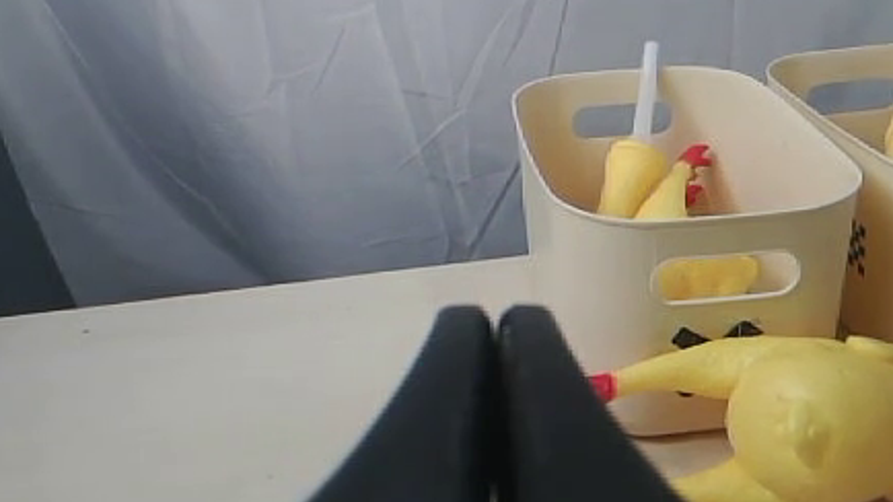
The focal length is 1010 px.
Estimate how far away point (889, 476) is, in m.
0.50
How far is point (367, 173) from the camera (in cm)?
92.4
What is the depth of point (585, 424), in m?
0.09
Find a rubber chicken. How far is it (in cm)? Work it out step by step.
Position in the image: (840, 424)
Edges: (869, 338), (869, 500)
Apparent size = 500 - 338 = 162 px
Actual size: about 7.8 cm
Depth = focal length * actual size / apparent size = 1010 * 7.8 / 162 = 48.6 cm
